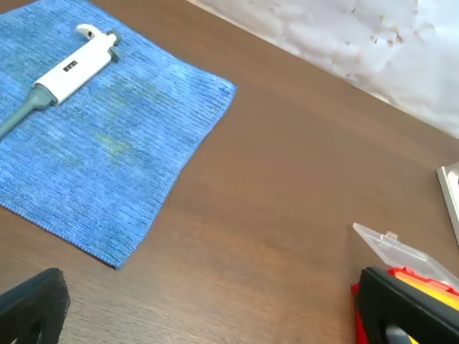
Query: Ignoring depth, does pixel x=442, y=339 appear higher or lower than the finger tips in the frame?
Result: Lower
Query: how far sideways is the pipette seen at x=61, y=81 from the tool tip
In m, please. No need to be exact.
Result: Left 0.17 meters
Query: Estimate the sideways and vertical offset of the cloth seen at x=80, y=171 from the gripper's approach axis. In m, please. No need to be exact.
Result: Left 0.13 meters, down 0.06 meters
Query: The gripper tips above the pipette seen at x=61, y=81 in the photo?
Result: No
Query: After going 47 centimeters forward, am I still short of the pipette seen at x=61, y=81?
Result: No
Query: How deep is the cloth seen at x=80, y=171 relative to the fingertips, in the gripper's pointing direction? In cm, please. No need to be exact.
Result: 19 centimeters
